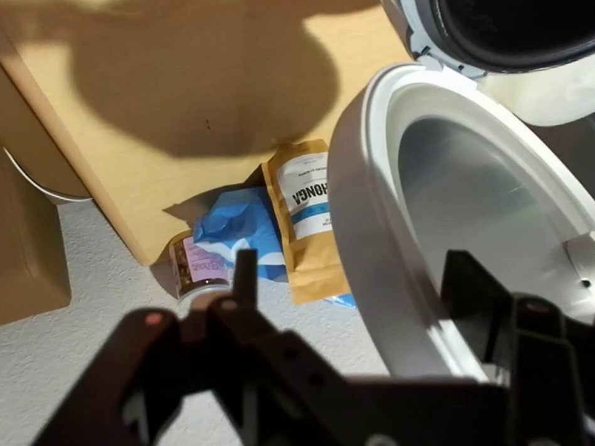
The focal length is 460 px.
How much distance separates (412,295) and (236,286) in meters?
0.065

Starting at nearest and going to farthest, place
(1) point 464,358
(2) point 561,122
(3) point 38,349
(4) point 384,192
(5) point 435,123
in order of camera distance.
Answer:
(1) point 464,358, (4) point 384,192, (5) point 435,123, (2) point 561,122, (3) point 38,349

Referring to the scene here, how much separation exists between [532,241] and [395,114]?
0.454 ft

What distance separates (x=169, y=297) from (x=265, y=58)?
44.1 centimetres

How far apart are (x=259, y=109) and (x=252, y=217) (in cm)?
13.9

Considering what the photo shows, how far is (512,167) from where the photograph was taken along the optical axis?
12.98 inches

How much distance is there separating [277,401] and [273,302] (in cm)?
71.8

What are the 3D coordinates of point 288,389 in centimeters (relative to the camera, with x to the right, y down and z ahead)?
(-0.2, 3.0, 8.4)

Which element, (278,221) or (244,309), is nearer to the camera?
(244,309)

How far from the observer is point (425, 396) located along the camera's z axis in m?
0.093

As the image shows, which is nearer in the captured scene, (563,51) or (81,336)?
(563,51)

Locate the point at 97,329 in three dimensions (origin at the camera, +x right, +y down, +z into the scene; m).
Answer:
(-0.330, 0.175, 0.740)

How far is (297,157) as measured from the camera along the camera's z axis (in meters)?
0.639

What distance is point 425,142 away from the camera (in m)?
0.289

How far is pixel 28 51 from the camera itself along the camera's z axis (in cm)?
41.6

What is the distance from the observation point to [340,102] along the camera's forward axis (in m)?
0.619

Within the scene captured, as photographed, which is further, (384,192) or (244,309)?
(384,192)

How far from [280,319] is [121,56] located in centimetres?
48.9

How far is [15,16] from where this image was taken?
1.272 feet

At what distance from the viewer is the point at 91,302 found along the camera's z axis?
761 mm

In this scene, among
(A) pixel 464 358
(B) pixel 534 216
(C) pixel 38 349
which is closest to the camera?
(A) pixel 464 358

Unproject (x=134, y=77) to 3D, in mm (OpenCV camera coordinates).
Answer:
(-173, -155, 479)

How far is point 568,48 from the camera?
1.069ft
